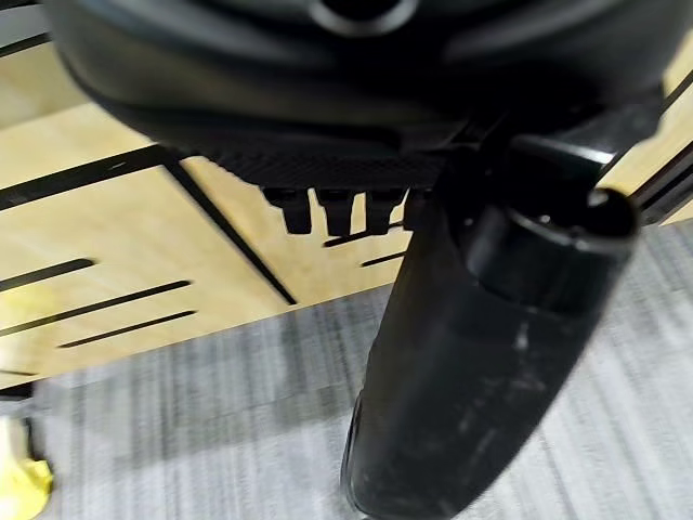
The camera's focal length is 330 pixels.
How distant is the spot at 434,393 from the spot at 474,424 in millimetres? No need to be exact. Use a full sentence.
Measured in 3D, the distance from the spot at 474,424 to the spot at 434,393 is 10 millimeters.

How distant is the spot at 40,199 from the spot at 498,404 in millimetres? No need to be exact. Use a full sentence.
Measured in 3D, the distance from the spot at 498,404 to the spot at 40,199 is 282 millimeters.

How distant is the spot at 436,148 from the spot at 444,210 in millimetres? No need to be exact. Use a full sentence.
Measured in 3D, the distance from the spot at 444,210 to the spot at 436,148 is 12 millimeters.

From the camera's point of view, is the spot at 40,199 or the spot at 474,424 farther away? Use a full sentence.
When the spot at 474,424 and the spot at 40,199 are compared by camera distance, the farther is the spot at 40,199.

